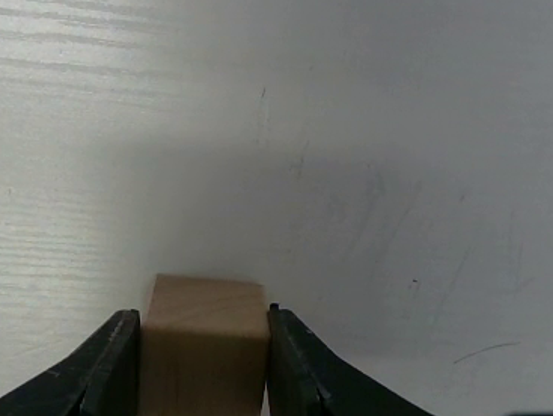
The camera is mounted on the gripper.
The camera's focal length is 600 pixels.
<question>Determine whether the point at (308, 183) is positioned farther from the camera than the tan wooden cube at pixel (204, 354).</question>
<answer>yep</answer>
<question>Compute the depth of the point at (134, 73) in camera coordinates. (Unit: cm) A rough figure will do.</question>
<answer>14</answer>
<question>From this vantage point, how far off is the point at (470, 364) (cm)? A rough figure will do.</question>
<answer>18</answer>
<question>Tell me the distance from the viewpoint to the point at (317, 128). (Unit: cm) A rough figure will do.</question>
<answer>15</answer>
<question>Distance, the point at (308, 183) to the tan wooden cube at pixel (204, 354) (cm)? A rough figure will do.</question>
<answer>5</answer>
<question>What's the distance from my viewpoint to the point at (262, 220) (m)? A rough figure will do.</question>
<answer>0.16</answer>
